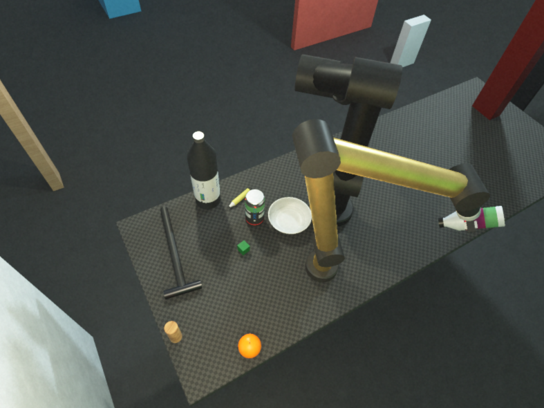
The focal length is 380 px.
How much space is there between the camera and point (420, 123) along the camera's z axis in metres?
1.62

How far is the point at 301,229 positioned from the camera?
1.27 m

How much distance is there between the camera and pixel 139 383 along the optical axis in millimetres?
1720

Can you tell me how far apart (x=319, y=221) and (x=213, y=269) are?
0.43m

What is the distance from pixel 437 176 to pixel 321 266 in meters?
0.42

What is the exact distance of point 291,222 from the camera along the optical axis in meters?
1.31

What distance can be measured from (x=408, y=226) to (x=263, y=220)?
0.50 m

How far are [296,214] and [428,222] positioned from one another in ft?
1.50

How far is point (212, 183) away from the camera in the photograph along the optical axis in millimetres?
1225

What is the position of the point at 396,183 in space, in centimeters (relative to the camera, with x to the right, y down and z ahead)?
(26.7, -4.4, 82.8)

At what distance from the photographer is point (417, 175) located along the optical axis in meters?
0.82

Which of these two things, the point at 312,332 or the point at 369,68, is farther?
the point at 312,332

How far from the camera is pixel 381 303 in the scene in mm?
1990

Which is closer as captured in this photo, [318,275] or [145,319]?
[318,275]

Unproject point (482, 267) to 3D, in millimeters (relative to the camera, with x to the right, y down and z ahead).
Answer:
(1168, 350, 2137)

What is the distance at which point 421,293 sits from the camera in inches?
79.94

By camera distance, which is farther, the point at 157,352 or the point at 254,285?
the point at 157,352
